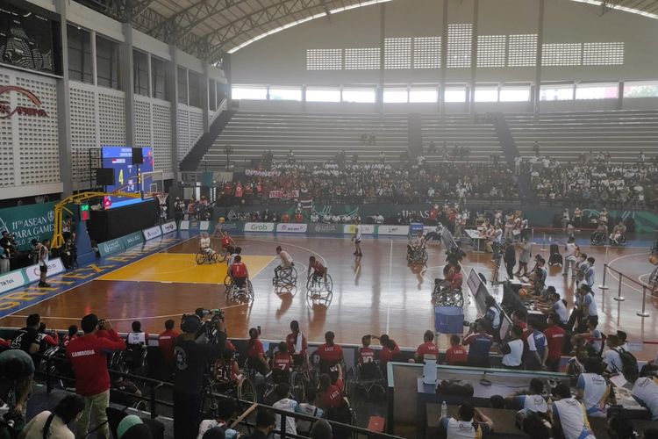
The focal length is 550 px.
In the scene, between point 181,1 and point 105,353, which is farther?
point 181,1

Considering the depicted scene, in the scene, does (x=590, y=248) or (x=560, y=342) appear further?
(x=590, y=248)

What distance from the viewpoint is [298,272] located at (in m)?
21.9

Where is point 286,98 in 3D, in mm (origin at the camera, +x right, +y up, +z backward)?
(-4063, 11520, -52375)

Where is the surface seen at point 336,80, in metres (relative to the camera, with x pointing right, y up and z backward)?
(0.70, 13.08, -51.59)

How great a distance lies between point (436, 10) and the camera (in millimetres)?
49312

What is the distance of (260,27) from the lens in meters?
47.8

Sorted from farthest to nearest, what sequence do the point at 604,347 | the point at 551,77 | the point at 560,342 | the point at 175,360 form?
1. the point at 551,77
2. the point at 604,347
3. the point at 560,342
4. the point at 175,360

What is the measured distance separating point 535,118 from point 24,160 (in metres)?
39.8

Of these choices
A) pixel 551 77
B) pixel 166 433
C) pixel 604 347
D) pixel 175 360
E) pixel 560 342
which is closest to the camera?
pixel 175 360

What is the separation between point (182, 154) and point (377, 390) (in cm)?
3434

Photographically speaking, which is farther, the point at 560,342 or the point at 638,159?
the point at 638,159

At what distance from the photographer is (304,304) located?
17.2 metres

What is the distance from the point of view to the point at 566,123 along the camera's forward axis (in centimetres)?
4722

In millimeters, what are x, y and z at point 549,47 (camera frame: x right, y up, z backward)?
(19613, 15246, -48750)

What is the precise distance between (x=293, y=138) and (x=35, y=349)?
40028 mm

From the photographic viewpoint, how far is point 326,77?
51.6m

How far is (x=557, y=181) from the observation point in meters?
36.8

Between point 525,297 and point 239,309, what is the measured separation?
27.2 ft

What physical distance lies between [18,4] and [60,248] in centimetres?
967

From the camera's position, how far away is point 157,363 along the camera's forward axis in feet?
33.6

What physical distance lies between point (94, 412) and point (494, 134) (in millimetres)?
44038

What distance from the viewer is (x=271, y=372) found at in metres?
9.85
